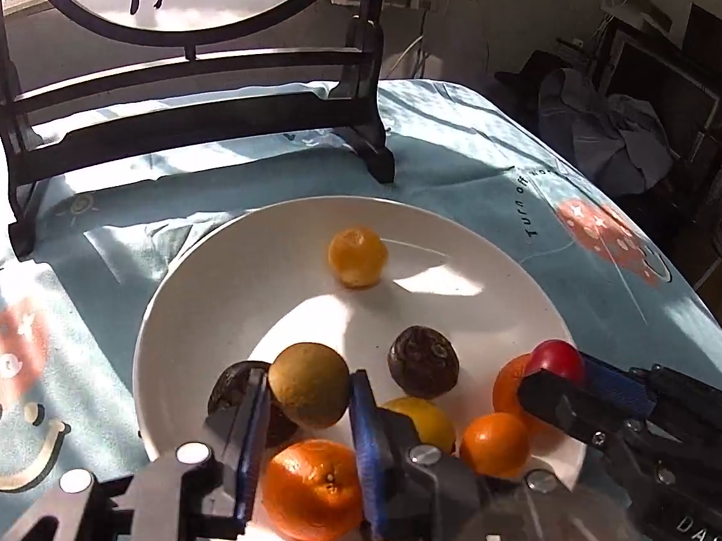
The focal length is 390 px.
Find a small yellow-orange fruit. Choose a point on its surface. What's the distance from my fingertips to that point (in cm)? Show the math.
Where the fingertips would meet: at (306, 382), depth ~ 13.1 cm
Small yellow-orange fruit: at (356, 256), depth ~ 24.2 cm
Ahead = object depth - fingertip depth = 24.2 - 13.1 = 11.1 cm
Right of the fingertips ~ 3.1 cm
Down from the fingertips ~ -5.0 cm
Straight-line distance = sqrt(ahead**2 + right**2 + down**2) = sqrt(11.1**2 + 3.1**2 + (-5.0)**2) = 12.6 cm
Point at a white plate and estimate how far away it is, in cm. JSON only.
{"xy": [204, 297], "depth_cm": 22.5}
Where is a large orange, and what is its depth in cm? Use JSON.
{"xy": [313, 491], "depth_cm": 13.2}
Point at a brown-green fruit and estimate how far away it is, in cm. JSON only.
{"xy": [309, 385], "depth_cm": 11.2}
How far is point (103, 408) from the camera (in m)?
0.187
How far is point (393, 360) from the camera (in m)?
0.202
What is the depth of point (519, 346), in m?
0.232
